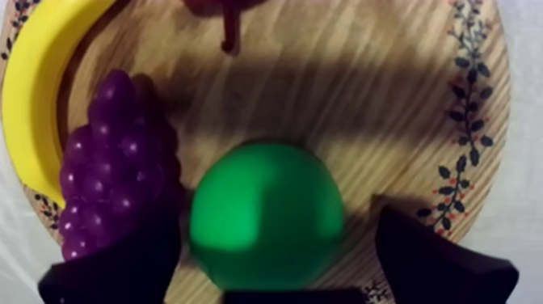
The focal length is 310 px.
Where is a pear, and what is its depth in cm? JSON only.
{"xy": [258, 186], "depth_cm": 11.0}
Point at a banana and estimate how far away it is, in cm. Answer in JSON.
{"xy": [41, 88], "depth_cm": 13.6}
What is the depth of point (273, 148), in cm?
12.2
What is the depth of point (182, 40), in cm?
14.8
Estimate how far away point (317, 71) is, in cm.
14.3
